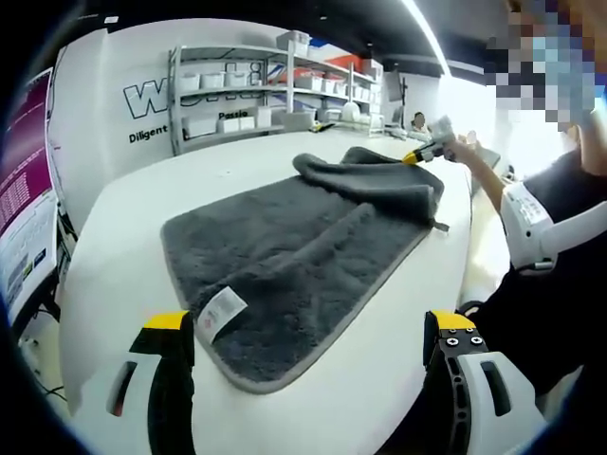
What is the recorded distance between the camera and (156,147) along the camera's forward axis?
1.856m

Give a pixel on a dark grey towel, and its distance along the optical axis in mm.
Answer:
(285, 246), 247 mm

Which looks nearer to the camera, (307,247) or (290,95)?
(307,247)

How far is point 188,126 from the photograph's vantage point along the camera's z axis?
1.843 meters

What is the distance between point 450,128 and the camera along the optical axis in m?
0.395

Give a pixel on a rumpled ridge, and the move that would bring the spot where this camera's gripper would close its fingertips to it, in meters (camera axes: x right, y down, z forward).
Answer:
[379,180], offset (0.176, -0.160, 0.326)

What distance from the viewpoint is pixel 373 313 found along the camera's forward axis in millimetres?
177

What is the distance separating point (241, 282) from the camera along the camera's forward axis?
0.183 meters

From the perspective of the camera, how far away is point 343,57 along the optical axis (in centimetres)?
352.5

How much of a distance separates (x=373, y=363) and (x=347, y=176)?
41.1cm

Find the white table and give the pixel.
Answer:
(123, 209)

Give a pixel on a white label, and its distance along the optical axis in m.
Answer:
[223, 311], 0.151 m

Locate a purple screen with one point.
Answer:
(24, 190)

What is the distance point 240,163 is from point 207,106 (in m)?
2.386

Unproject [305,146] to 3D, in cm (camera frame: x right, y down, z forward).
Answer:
(-0.6, -36.4, 86.5)

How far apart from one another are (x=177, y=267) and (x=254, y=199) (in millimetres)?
199

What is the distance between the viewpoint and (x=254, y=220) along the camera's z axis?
1.002 feet

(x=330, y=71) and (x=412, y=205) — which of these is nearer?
(x=412, y=205)

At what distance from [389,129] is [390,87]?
889mm

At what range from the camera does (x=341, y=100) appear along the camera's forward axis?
378.0cm

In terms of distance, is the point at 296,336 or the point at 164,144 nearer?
the point at 296,336

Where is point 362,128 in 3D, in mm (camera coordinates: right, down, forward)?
(405, -716, 1303)
